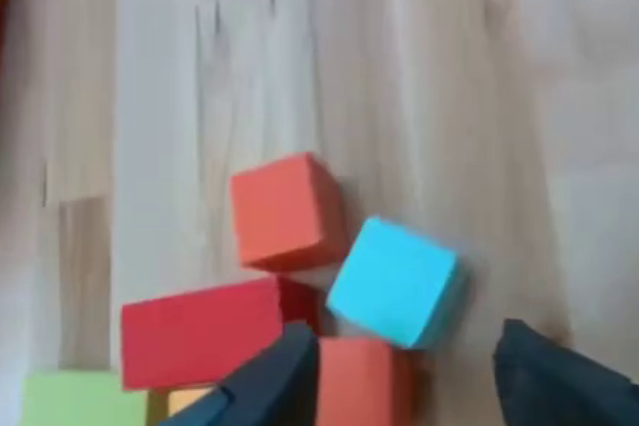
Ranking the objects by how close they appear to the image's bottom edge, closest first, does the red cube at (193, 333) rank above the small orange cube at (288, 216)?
yes
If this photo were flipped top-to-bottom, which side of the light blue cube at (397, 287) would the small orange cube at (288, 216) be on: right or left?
left
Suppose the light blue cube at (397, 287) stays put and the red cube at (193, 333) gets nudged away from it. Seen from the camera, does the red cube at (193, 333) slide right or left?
left
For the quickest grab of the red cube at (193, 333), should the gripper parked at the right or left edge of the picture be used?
left
